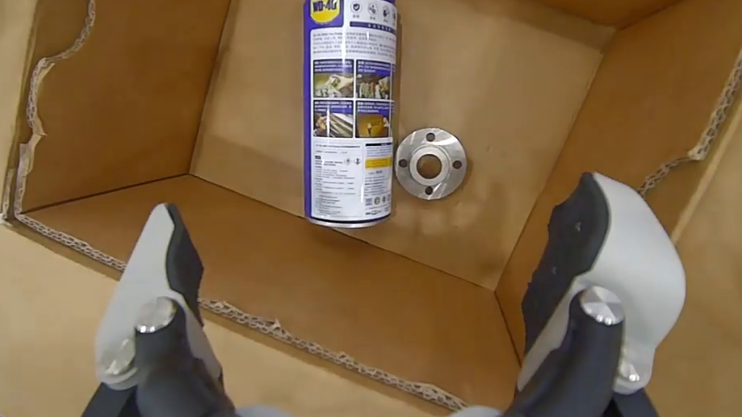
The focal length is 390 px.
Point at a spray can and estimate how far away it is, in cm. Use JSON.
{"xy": [351, 96], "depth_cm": 25.0}
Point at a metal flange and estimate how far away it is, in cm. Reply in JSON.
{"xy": [432, 166], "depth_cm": 30.8}
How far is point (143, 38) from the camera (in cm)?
24.2
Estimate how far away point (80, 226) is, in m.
0.213
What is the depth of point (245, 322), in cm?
19.0
